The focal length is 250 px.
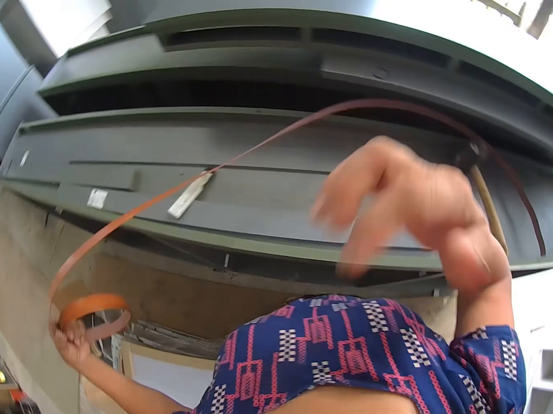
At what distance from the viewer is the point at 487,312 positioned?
0.186 metres

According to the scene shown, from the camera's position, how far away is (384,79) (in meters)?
0.361

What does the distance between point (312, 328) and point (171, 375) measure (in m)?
0.874

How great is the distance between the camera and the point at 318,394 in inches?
6.88

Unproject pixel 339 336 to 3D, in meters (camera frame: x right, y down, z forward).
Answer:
(0.067, 0.141, 0.238)

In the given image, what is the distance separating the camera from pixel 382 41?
348 millimetres

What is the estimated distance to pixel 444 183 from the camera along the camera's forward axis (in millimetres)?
103

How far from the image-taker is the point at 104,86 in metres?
0.838

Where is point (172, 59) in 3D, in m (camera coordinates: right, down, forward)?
(-0.301, -0.411, 0.574)

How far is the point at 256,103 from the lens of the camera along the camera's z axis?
671mm

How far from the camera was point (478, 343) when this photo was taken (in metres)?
0.160

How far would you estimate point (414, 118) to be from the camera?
1.368 feet

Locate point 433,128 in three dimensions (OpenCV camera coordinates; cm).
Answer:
(32.1, -15.7, 42.2)
